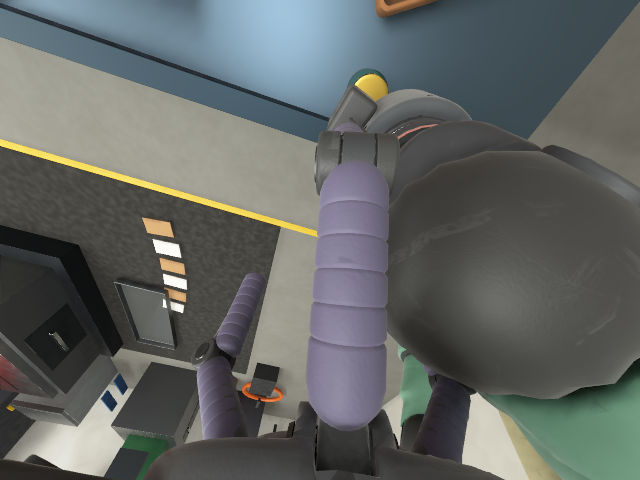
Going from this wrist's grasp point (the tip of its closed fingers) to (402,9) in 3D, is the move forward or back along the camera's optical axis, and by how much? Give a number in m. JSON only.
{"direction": "forward", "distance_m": 0.170}

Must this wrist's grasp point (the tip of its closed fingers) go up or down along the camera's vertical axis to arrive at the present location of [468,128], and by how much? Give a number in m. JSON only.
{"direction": "up", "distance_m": 0.051}

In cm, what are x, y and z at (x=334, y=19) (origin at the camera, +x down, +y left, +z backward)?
(-31.7, -2.1, -33.4)

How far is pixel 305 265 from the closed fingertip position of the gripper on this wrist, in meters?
1.76

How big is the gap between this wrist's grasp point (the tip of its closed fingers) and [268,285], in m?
2.03

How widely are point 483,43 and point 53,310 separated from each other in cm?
312.3

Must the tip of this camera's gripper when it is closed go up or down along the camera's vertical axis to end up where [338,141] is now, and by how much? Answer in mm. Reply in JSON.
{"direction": "up", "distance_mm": 24}

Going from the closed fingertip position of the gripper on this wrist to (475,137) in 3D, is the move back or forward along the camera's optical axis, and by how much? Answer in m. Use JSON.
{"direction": "back", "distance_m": 0.039}

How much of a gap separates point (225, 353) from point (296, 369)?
3.34m

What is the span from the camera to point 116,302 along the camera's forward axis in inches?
94.23

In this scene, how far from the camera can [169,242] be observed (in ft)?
5.94

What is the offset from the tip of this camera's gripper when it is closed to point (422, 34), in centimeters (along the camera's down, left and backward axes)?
(-30.2, -13.9, -20.6)

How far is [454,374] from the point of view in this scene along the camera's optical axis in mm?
63

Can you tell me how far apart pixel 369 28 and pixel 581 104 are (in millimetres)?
1434

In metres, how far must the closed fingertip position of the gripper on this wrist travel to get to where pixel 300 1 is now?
0.39

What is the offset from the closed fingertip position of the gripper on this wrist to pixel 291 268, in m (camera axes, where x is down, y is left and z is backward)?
(0.229, 0.244, -1.782)

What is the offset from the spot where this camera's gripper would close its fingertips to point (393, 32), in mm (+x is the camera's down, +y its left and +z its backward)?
(-306, -97, -207)

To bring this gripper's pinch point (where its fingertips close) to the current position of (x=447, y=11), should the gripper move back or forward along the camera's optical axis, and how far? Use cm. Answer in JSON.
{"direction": "forward", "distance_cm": 19.0}

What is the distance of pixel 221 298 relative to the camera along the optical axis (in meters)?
2.21

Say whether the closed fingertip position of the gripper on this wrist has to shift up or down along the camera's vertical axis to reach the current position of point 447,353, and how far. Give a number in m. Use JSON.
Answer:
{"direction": "down", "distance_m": 0.024}
